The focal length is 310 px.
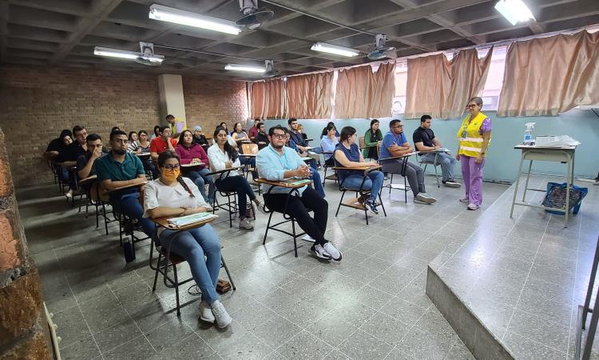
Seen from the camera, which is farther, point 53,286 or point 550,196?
point 550,196

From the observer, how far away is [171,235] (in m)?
2.25

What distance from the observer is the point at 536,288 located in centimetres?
218

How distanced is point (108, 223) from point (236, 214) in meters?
1.75

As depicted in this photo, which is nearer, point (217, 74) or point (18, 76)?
point (18, 76)

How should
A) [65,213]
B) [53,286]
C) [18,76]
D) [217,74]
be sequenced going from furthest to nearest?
[217,74], [18,76], [65,213], [53,286]

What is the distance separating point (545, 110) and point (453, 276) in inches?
186

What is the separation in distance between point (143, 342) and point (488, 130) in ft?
14.4

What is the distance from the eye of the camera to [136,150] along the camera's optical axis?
259 inches

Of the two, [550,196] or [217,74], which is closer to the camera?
[550,196]

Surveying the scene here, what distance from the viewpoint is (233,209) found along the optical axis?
483 centimetres

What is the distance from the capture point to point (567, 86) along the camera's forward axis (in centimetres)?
507

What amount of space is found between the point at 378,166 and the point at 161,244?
107 inches

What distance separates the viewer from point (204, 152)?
464 cm

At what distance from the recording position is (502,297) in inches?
81.7

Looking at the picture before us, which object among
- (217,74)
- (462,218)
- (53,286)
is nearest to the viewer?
(53,286)

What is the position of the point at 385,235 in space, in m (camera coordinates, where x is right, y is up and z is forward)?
(1.00, -0.65, 3.60)

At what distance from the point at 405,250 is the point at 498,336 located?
1.48 meters

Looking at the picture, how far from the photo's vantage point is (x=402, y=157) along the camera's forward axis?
4664 mm

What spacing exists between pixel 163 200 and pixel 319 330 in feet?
4.93

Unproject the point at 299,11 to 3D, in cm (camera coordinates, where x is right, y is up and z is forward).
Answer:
(-1, 217, 401)

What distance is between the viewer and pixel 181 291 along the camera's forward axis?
8.46 feet

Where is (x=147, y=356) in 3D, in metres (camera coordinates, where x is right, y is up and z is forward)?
(-0.93, -1.07, 1.89)
